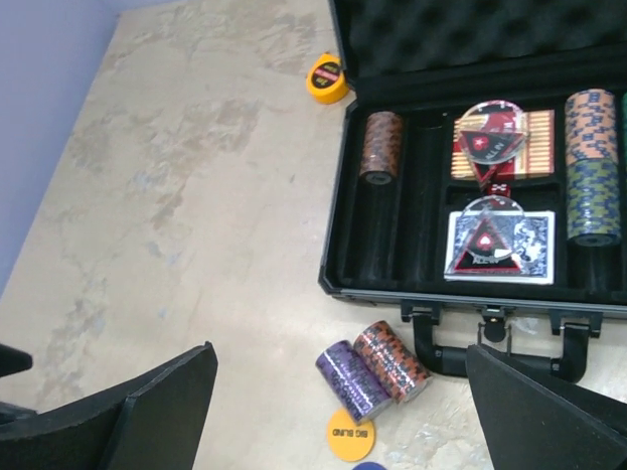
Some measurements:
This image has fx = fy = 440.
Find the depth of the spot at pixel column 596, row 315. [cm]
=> 30.6
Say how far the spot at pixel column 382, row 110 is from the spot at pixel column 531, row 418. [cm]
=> 40.8
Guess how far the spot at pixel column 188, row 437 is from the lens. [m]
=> 0.119
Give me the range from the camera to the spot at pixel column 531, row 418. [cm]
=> 9.2
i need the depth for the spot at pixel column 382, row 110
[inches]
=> 18.2
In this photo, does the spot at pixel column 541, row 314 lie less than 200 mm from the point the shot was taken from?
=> no
